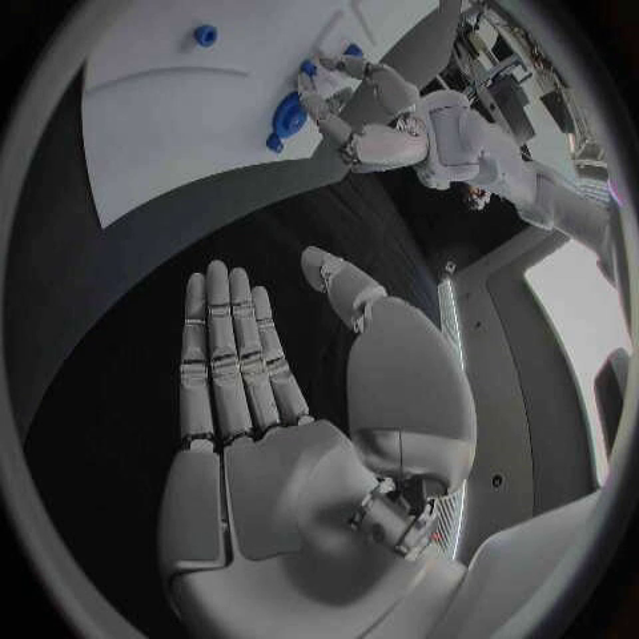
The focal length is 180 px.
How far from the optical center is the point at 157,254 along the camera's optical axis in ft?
0.655

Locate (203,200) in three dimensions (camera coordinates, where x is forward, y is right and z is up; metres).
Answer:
(0.213, -0.166, 0.141)

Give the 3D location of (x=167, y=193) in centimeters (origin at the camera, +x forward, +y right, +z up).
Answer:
(14.7, -17.4, 11.8)

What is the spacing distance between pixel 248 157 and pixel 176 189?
11.3 cm

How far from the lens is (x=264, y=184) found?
1.055 feet

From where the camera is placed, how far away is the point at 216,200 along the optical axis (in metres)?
0.240

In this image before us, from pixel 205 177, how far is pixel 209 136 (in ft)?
0.202

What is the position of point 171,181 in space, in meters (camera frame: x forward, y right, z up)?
(0.138, -0.161, 0.123)

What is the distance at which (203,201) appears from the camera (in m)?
0.216

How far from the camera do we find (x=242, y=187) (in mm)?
272

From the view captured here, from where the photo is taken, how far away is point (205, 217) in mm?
248

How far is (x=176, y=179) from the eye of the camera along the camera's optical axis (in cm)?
14.2

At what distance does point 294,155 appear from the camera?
30.4cm

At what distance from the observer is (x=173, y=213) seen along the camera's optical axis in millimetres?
180
